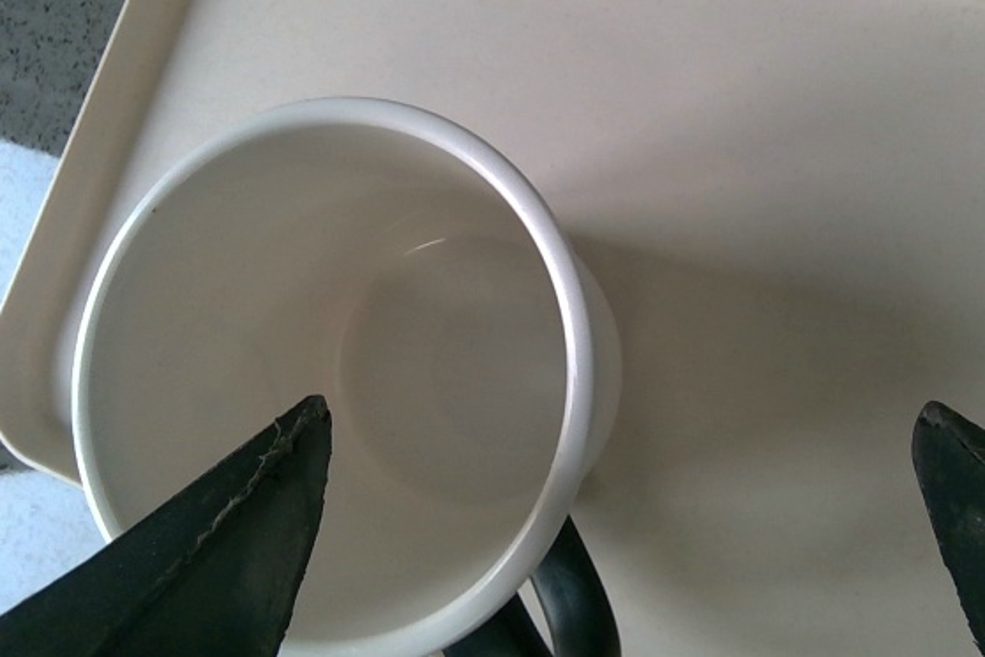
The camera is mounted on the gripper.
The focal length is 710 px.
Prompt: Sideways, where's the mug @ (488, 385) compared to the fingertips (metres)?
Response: It's 0.030 metres left.

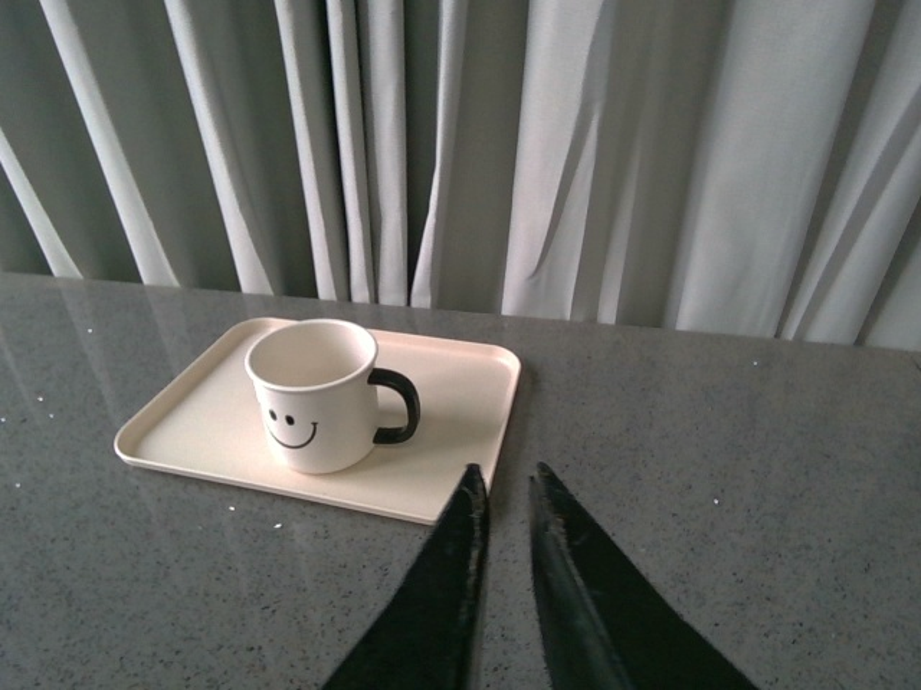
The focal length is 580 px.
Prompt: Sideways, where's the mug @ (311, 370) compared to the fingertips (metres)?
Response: It's 0.131 metres left.

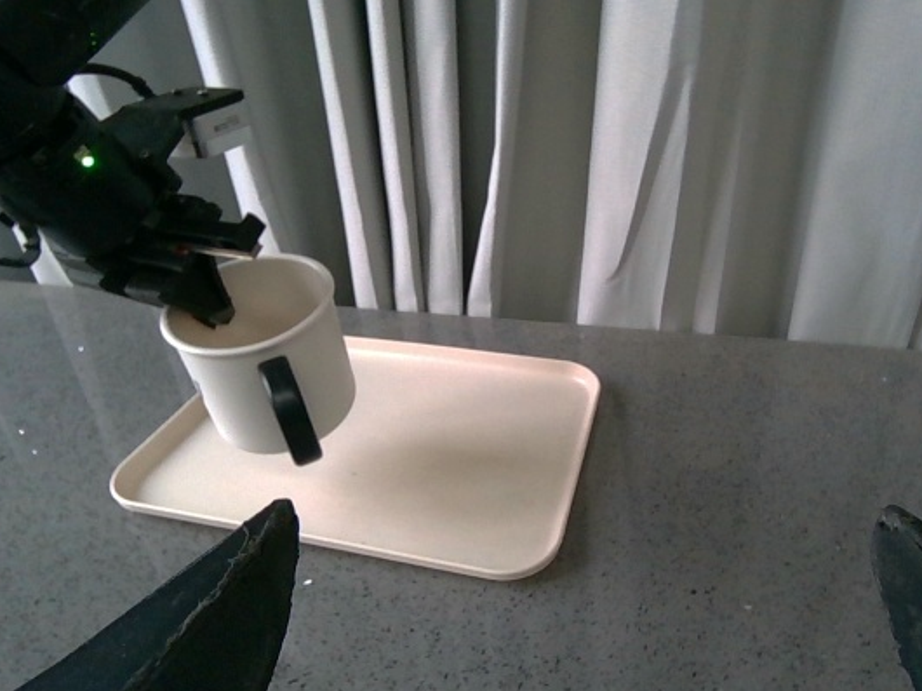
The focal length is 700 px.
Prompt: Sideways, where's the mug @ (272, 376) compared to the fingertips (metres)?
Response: It's 0.144 metres left.

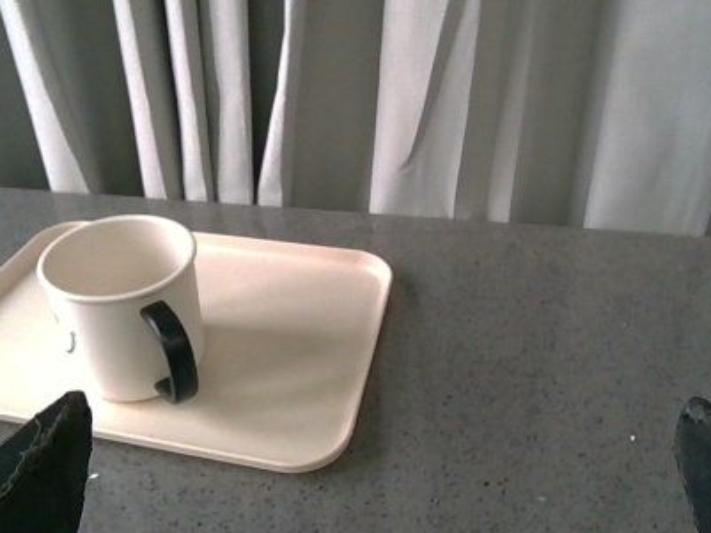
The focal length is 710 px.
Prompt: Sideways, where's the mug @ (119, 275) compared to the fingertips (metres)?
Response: It's 0.144 metres left.

